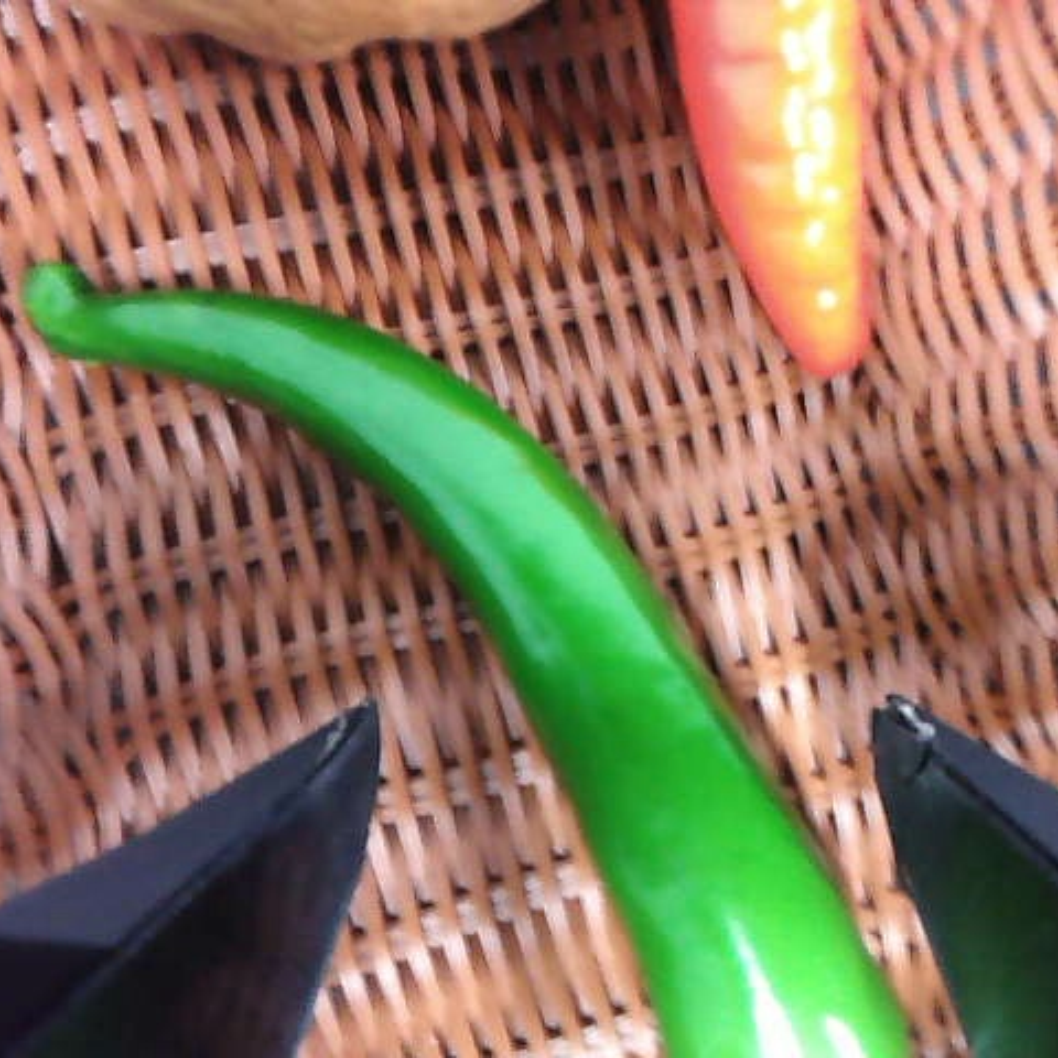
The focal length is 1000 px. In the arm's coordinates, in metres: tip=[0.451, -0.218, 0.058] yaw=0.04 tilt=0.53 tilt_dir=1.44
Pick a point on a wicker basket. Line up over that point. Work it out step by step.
Wicker basket: pixel (1043, 523)
Where the gripper would land: (631, 732)
Error right in the picture ≈ 0.063 m
Error up in the picture ≈ 0.029 m
Picture right, in the arm's axes = (cos(yaw), sin(yaw)) = (cos(0.04), sin(0.04)) = (0.999, 0.040)
Picture up, in the arm's axes = (-sin(yaw), cos(yaw)) = (-0.040, 0.999)
Move = error right × picture right + error up × picture up = 0.063 × (0.999, 0.040) + 0.029 × (-0.040, 0.999) = (0.062, 0.031) m
New position = tip + move = (0.451, -0.218) + (0.062, 0.031) = (0.513, -0.187) m
Distance to move = √(0.062² + 0.031²) = 0.069 m
Lined up already (within 0.02 m)? 0.069 ≥ 0.02, so no
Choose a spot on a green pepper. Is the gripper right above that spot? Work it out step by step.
Green pepper: pixel (759, 968)
Where the gripper would land: (631, 732)
Error right in the picture ≈ 0.016 m
Error up in the picture ≈ -0.030 m
Picture right, in the arm's axes = (cos(yaw), sin(yaw)) = (cos(0.04), sin(0.04)) = (0.999, 0.040)
Picture up, in the arm's axes = (-sin(yaw), cos(yaw)) = (-0.040, 0.999)
Move = error right × picture right + error up × picture up = 0.016 × (0.999, 0.040) + (-0.030) × (-0.040, 0.999) = (0.017, -0.029) m
New position = tip + move = (0.451, -0.218) + (0.017, -0.029) = (0.468, -0.247) m
Distance to move = √(0.017² + (-0.029)²) = 0.034 m
Lined up (within 0.02 m)? 0.034 ≥ 0.02, so no
